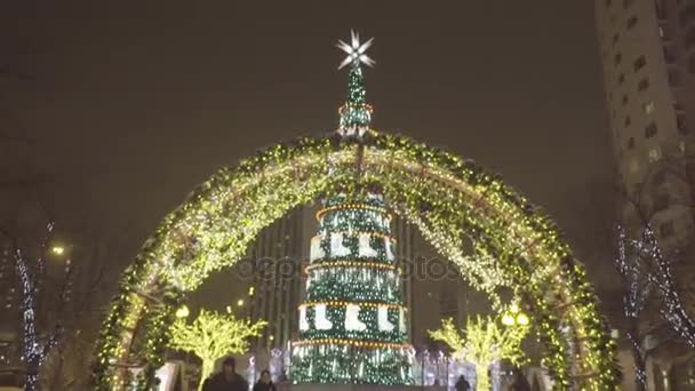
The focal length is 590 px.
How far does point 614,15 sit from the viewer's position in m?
46.4

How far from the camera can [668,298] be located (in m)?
18.4

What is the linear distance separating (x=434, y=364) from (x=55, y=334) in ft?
97.9

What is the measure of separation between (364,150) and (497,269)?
118 inches

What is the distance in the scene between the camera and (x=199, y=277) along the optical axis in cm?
985

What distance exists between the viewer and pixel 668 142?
37344 mm

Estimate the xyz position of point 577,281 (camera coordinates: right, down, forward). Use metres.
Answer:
(3.39, 1.27, 8.68)

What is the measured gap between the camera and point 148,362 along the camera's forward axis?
8.88 metres

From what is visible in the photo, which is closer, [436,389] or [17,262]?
[17,262]

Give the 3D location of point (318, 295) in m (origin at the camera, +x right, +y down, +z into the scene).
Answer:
(-1.21, 4.14, 24.44)

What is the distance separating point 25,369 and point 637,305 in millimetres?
20700

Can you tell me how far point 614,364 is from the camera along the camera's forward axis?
27.2ft

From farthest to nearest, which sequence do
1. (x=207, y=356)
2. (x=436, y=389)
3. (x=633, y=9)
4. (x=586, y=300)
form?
(x=633, y=9)
(x=207, y=356)
(x=436, y=389)
(x=586, y=300)

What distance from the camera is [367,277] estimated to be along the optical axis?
24.5 metres

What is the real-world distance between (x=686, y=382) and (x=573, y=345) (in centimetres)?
2271

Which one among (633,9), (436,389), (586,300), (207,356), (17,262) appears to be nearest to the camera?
(586,300)

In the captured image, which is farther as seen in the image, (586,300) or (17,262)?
(17,262)

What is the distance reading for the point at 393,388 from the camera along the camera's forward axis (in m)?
22.6

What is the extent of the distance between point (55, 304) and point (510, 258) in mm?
16043

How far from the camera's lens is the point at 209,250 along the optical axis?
386 inches

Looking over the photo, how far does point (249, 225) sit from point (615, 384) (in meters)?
6.30

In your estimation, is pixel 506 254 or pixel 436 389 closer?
pixel 506 254

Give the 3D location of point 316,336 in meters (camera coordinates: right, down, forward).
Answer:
(-1.28, 5.74, 23.97)
